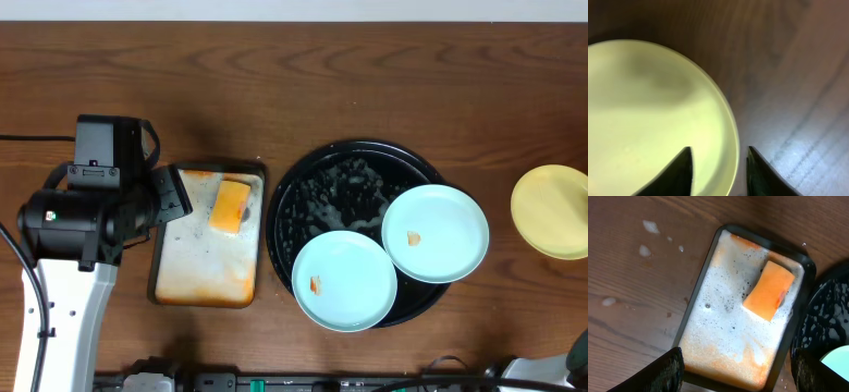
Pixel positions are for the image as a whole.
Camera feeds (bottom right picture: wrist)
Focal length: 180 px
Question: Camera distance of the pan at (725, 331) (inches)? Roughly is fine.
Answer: It's roughly 13 in from the lens.

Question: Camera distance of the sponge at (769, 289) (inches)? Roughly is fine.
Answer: It's roughly 12 in from the lens.

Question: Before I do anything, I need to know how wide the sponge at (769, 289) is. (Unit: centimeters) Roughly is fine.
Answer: Roughly 5 cm.

